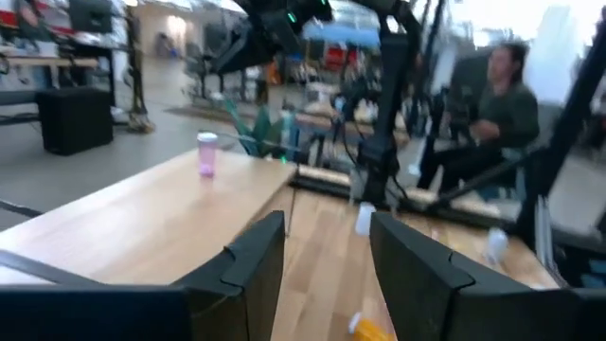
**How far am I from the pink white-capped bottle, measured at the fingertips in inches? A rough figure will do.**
~15 inches.

